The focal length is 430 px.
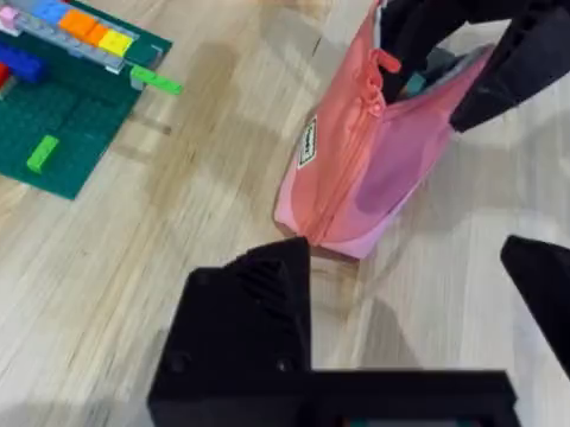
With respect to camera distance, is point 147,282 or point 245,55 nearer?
point 147,282

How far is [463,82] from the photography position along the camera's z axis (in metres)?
0.306

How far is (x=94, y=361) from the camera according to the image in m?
0.254

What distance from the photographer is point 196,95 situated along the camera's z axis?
0.352m

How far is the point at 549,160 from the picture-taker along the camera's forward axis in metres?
0.432

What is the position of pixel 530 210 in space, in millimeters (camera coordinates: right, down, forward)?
(231, -3, 395)

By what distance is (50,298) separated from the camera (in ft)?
0.860

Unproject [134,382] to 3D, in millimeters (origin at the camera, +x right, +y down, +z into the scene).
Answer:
(-86, 98, 254)

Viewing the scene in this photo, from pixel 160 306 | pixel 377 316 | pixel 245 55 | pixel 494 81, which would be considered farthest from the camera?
pixel 245 55

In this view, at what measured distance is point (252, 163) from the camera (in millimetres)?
339

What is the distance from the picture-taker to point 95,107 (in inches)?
12.56

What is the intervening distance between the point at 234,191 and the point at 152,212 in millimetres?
60

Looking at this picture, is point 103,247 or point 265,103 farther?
point 265,103

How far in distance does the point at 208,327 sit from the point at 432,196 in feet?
0.940

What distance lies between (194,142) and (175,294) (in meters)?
0.118

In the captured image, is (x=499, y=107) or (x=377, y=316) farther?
(x=377, y=316)

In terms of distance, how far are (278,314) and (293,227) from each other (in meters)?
0.161

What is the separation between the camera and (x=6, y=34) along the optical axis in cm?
30.0

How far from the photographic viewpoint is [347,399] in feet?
0.333

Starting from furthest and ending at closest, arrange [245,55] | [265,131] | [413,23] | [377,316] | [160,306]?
[245,55], [265,131], [377,316], [160,306], [413,23]

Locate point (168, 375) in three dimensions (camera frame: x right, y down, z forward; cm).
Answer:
(-3.1, 4.3, 11.7)

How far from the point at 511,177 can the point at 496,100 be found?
0.865 feet

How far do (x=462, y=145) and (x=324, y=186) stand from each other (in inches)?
8.00
